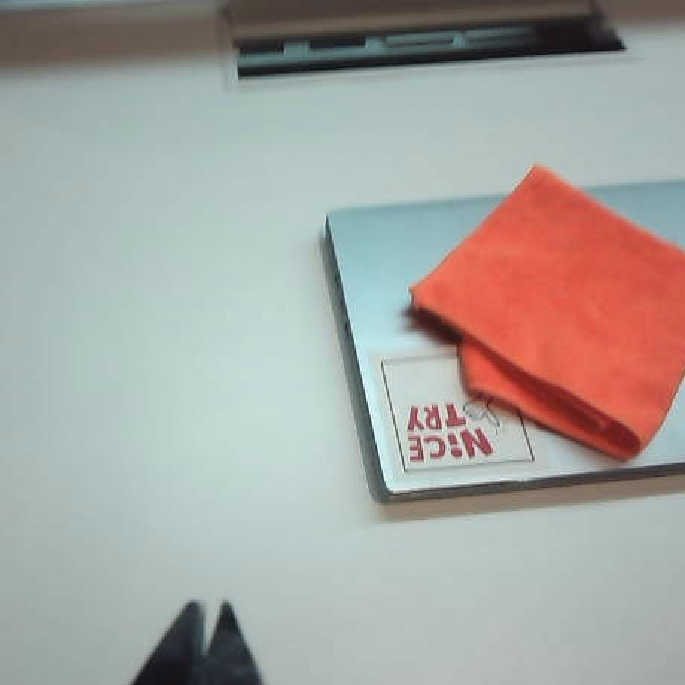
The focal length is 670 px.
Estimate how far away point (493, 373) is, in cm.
41.3
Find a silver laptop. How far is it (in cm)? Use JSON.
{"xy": [478, 447], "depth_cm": 39.6}
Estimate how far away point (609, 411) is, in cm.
38.3
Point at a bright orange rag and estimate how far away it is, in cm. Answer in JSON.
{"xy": [578, 311], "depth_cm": 43.5}
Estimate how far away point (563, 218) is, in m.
0.470
